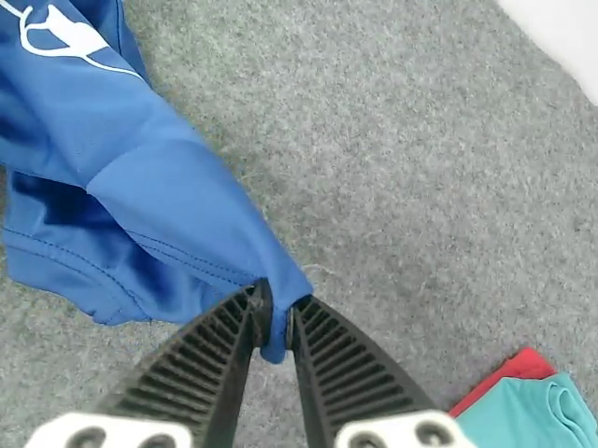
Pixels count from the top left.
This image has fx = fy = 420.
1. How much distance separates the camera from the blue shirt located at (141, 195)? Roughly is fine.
Looks like 6 inches.
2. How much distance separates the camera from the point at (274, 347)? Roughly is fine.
Looks like 5 inches.
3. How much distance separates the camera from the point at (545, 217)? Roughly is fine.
Looks like 14 inches.
